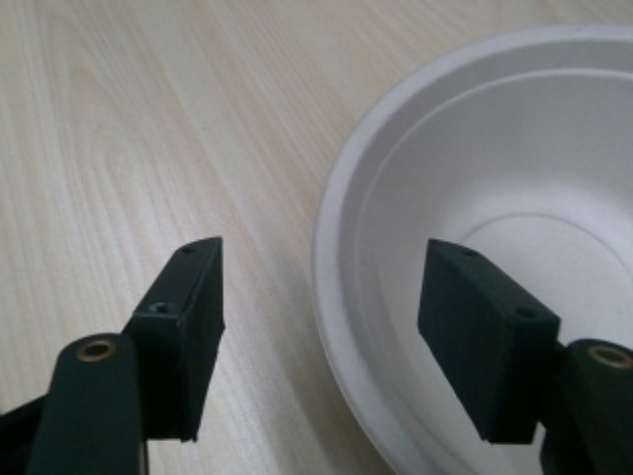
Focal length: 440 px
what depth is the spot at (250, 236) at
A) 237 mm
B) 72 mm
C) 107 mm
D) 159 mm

D

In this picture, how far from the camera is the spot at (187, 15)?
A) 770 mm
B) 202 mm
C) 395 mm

B

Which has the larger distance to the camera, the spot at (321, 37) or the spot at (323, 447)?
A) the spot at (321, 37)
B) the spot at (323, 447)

A

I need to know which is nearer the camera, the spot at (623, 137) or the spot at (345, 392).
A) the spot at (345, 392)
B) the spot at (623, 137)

A

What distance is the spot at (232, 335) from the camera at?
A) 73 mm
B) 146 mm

B

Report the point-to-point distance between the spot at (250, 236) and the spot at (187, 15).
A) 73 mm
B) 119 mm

B

